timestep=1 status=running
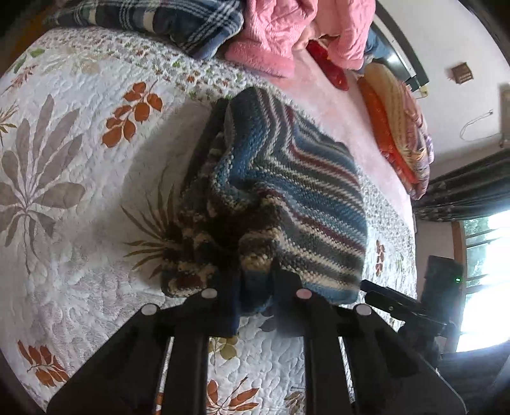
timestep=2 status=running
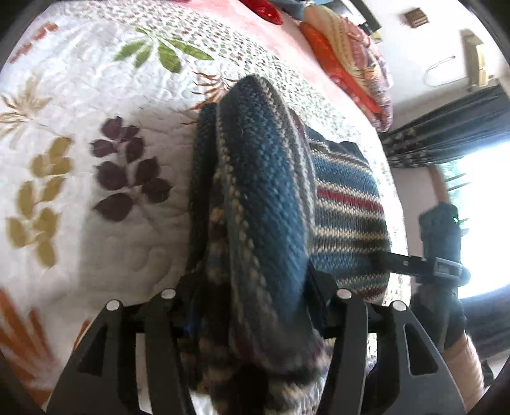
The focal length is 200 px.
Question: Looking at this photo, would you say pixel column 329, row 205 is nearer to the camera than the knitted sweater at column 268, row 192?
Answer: nope

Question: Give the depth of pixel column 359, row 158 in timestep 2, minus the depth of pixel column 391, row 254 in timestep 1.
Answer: -29.9 cm

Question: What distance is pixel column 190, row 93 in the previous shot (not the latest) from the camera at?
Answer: 22.5 cm

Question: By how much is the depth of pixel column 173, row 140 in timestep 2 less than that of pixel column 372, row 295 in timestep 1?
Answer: 5.0 cm

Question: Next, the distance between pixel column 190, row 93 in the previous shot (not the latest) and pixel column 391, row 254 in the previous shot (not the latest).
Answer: 67.5 cm

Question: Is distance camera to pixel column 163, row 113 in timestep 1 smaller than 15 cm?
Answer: nope

